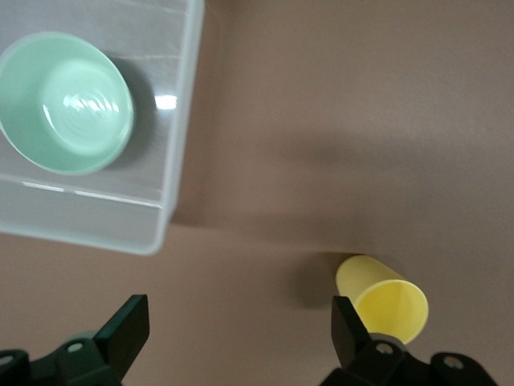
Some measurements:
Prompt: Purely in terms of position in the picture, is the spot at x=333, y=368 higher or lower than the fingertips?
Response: Lower

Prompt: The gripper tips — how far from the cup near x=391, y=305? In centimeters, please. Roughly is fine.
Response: 26 cm

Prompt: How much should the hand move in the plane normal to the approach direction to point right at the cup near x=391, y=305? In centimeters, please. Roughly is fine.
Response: Right: 16 cm, then down: 8 cm

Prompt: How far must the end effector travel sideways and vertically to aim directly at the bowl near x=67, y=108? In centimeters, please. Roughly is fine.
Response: Left: 19 cm, then up: 14 cm

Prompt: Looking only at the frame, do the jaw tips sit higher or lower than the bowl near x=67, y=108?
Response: Lower

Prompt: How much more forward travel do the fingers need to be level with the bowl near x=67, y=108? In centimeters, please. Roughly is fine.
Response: 17 cm

